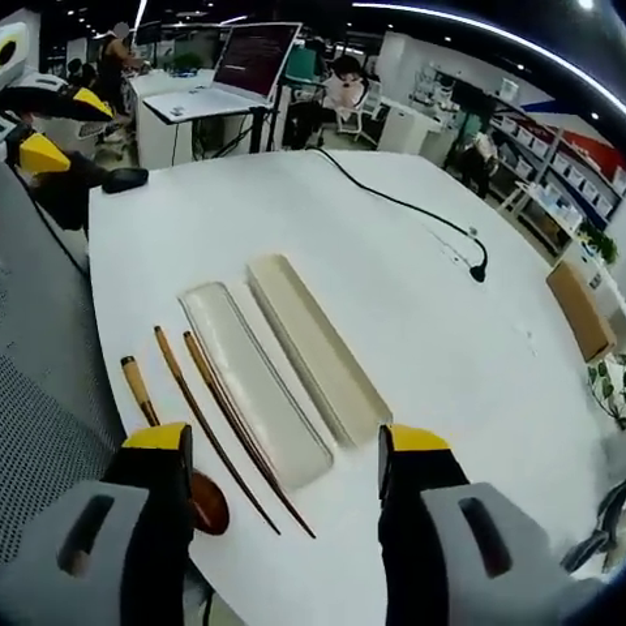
Grasp planning: width of the tray at column 350, row 404 in centimeters? Answer in a sentence. Answer: I'd put it at 5.6 cm.
